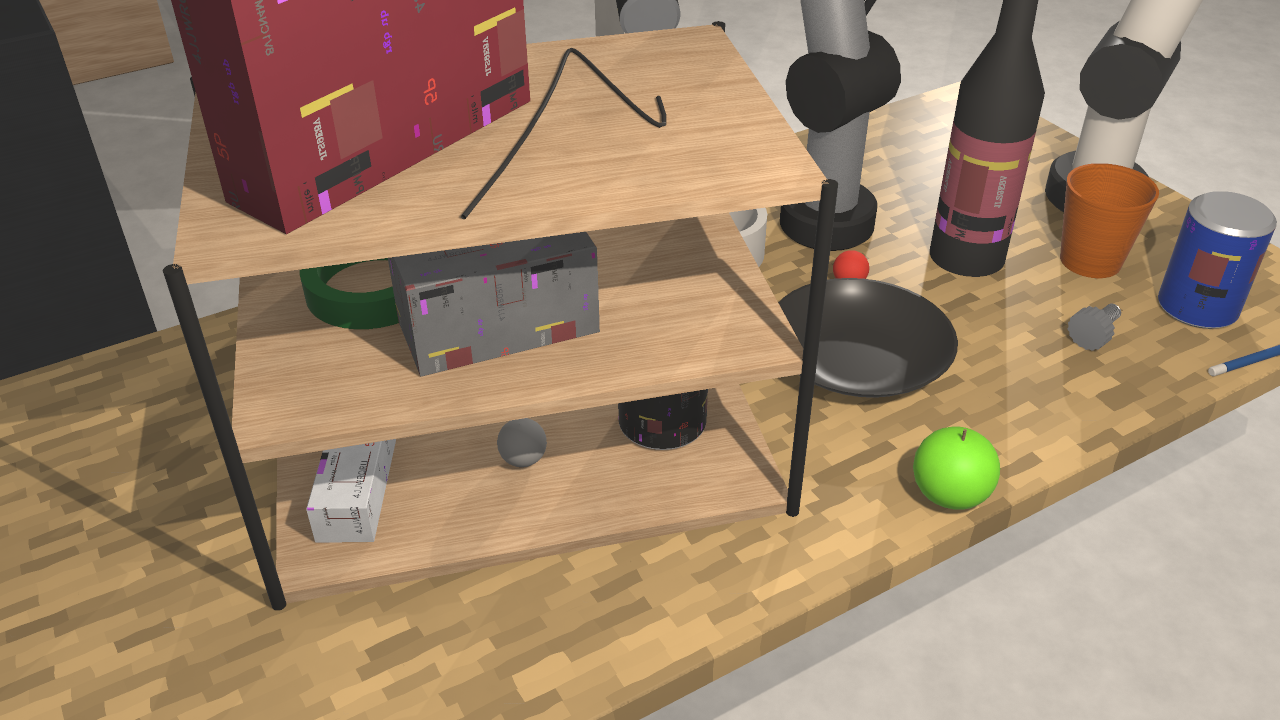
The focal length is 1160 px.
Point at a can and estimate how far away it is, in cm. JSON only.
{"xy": [1216, 259], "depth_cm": 104.5}
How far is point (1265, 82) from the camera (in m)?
2.87
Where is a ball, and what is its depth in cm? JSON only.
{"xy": [521, 442], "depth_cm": 91.5}
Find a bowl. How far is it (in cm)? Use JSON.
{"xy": [875, 337], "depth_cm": 108.1}
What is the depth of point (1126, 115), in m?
1.16
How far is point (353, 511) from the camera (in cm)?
85.8
